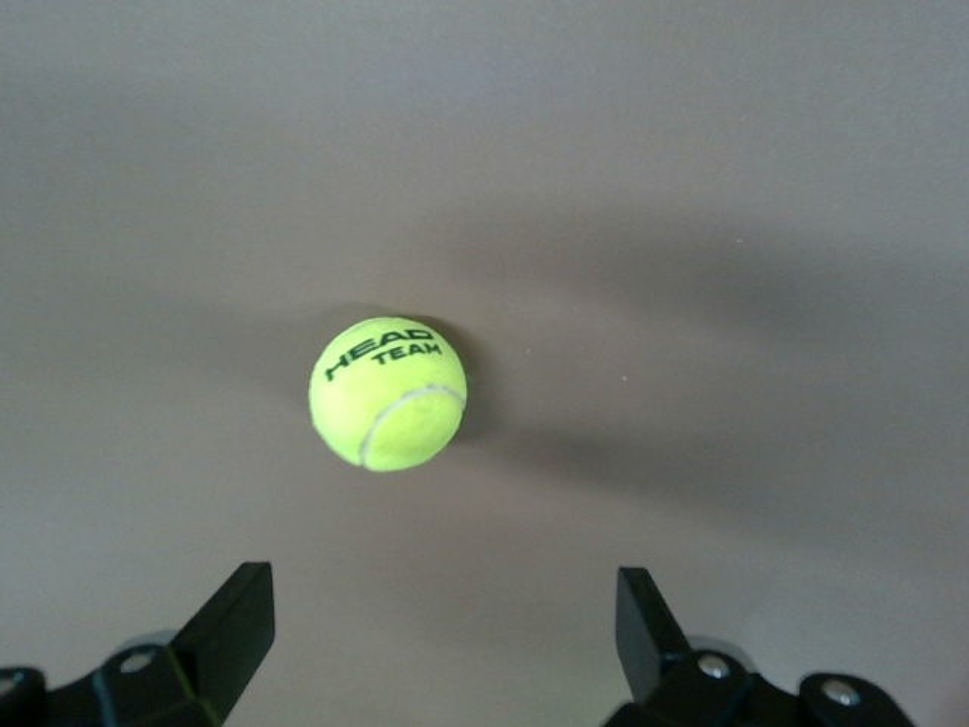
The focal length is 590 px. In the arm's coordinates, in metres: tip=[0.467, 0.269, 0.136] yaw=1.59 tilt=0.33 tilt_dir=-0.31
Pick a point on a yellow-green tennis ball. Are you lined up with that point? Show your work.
Yellow-green tennis ball: at (388, 385)
Going straight down, the gripper lands at: (493, 373)
Gap right in the image: about -0.035 m
Gap up in the image: about 0.023 m (measured in the arm's xy plane; from this camera angle, the point appears below the landing spot)
Image right, in the arm's axes = (cos(yaw), sin(yaw)) = (cos(1.59), sin(1.59)) = (-0.019, 1.000)
Image up, in the arm's axes = (-sin(yaw), cos(yaw)) = (-1.000, -0.019)
Move = gap right * image right + gap up * image up = -0.035 * (-0.019, 1.000) + 0.023 * (-1.000, -0.019) = (-0.022, -0.035) m
Goal = tip + move = (0.467, 0.269) + (-0.022, -0.035) = (0.445, 0.234) m
Distance to move = sqrt((-0.022)^2 + (-0.035)^2) = 0.041 m
Lined up (within 0.02 m)? 0.041 >= 0.02, so no
